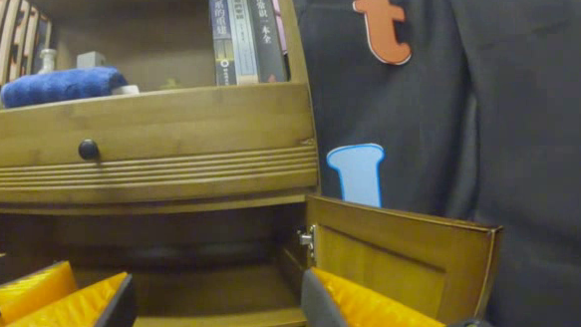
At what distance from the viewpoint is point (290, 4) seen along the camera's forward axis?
42.3 cm

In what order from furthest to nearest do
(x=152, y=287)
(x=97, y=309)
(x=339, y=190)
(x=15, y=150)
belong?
(x=339, y=190) → (x=152, y=287) → (x=15, y=150) → (x=97, y=309)

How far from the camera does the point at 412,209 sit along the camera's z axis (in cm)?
83.8

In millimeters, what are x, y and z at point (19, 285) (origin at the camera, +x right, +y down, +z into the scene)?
(-120, 70, 97)

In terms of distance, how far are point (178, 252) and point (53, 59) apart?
1.846 feet

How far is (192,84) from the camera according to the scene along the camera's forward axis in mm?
686

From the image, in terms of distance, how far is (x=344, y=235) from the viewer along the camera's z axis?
32.6cm

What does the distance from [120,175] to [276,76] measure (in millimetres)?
288

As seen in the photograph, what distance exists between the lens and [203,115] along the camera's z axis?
0.358m

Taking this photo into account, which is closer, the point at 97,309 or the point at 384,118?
the point at 97,309

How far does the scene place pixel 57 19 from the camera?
21.50 inches

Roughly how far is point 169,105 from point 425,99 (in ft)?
2.493

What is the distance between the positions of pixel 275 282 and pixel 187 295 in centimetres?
16.7

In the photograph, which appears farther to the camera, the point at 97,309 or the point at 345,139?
the point at 345,139

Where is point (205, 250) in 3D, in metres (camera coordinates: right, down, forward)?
(-0.192, 0.238, 0.710)

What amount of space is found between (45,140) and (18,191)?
0.087 metres

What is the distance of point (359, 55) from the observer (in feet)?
2.716

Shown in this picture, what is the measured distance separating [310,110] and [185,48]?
1.510 feet

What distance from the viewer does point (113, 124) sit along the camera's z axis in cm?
32.5

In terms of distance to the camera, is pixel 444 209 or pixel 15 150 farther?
pixel 444 209

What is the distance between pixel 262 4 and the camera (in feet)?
1.586

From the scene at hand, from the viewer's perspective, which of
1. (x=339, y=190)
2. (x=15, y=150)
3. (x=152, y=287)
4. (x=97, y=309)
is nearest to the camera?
(x=97, y=309)

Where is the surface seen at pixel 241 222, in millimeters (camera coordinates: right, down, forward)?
(-111, 160, 736)
